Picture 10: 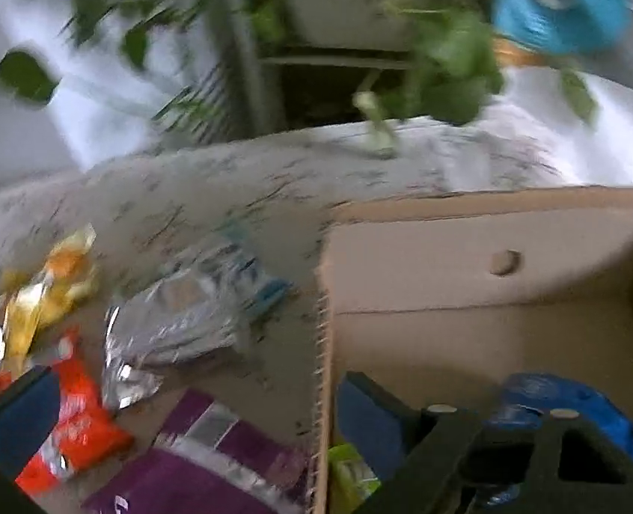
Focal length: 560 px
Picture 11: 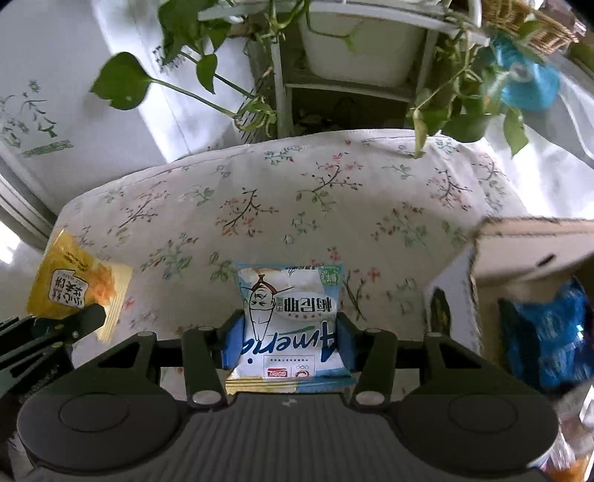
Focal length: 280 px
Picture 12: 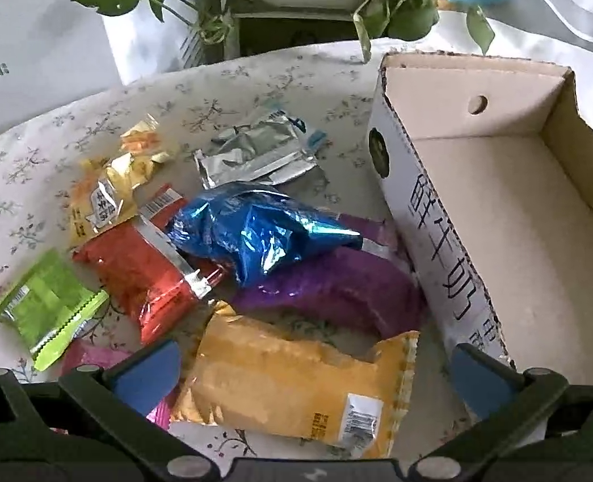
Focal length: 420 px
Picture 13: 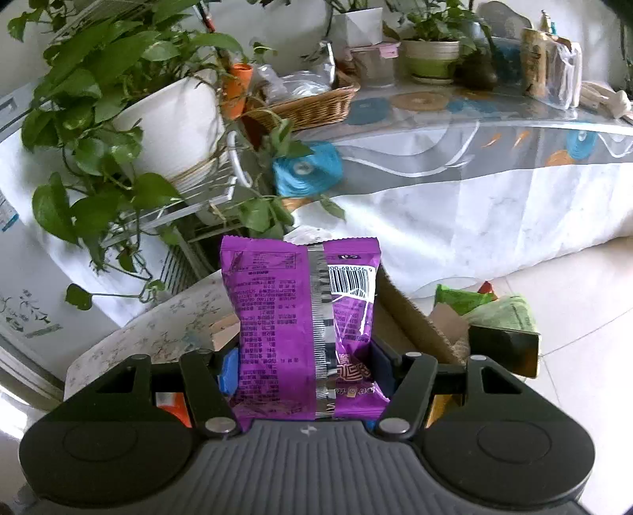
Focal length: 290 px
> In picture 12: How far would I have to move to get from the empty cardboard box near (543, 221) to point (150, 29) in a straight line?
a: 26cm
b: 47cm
b
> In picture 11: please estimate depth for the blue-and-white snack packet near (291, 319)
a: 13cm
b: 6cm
a
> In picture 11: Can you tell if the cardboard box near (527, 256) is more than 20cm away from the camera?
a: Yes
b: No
b
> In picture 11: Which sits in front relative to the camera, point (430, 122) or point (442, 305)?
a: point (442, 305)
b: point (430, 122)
a
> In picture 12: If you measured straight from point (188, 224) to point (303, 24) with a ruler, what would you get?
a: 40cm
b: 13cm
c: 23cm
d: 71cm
d
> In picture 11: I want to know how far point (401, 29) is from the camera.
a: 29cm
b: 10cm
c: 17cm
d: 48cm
a
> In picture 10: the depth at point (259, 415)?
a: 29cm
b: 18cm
a
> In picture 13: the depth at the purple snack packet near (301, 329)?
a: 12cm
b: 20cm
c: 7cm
a
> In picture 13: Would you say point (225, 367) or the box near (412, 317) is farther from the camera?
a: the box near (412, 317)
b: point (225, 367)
a
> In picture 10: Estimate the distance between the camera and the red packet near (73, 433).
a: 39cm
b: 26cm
b
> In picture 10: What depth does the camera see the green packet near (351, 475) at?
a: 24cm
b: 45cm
a
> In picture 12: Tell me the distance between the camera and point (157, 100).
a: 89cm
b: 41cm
b
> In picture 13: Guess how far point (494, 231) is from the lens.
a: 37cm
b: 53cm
b
